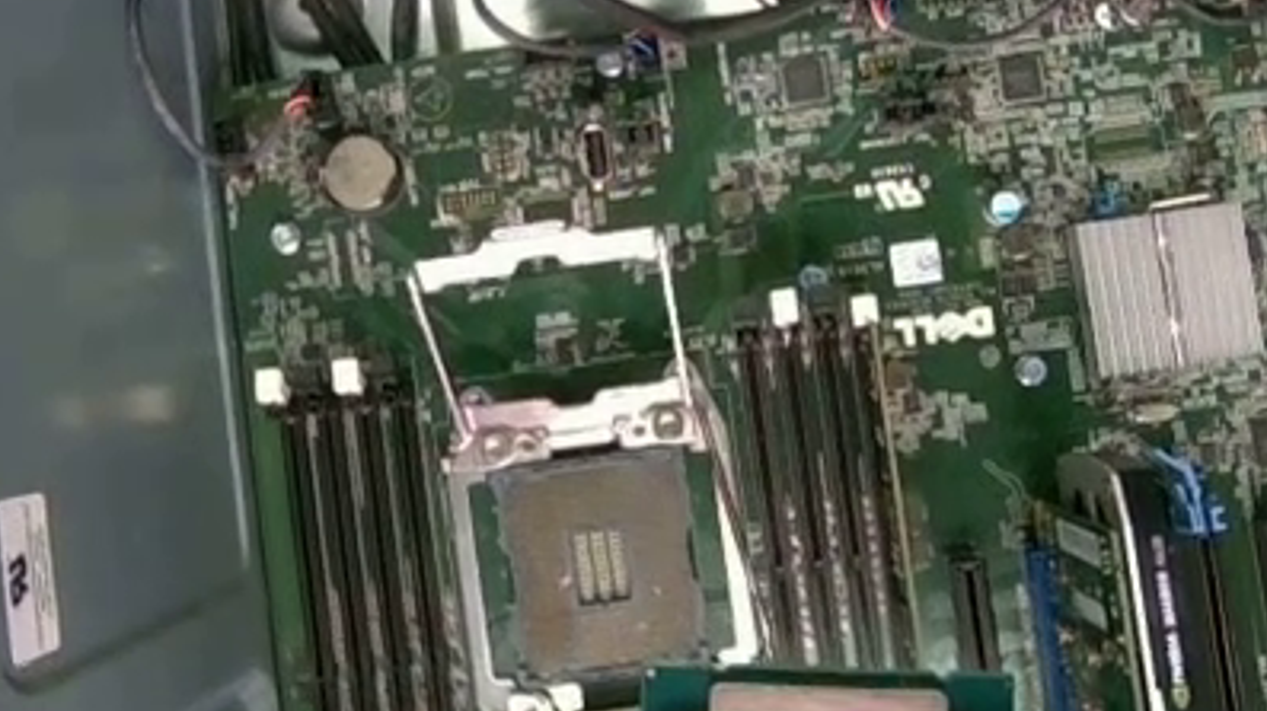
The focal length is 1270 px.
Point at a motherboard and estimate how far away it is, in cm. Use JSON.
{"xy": [837, 342], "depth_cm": 33.4}
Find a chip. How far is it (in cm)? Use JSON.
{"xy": [598, 534], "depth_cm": 33.7}
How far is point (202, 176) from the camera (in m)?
0.340
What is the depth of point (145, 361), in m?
0.293
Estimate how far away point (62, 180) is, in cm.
26.0
